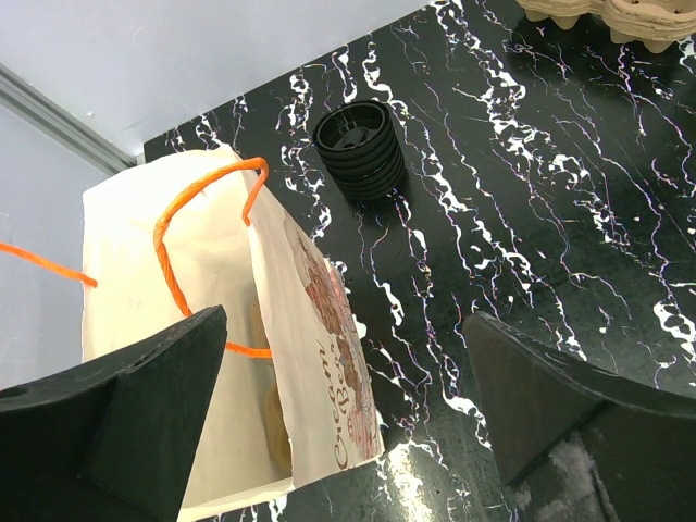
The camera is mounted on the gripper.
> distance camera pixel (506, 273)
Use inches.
18.1 inches
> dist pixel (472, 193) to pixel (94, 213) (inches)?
15.3 inches
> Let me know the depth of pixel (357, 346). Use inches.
17.1 inches
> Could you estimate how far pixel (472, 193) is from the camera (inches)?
19.7 inches
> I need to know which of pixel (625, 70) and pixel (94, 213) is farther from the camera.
Pixel (625, 70)
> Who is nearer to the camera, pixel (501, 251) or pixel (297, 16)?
Pixel (501, 251)
